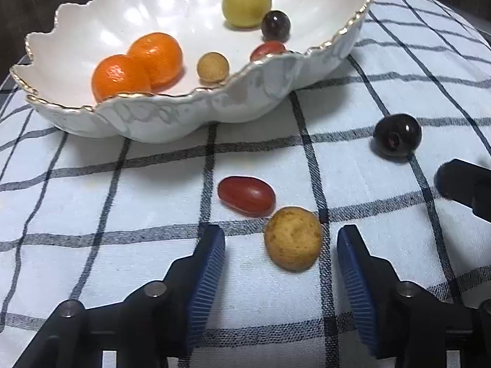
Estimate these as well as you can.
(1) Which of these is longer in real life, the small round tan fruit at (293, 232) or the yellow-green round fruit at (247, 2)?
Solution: the yellow-green round fruit
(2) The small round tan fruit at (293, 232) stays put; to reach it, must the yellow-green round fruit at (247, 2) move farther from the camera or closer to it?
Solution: closer
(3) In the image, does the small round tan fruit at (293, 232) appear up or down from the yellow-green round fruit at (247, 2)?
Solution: down
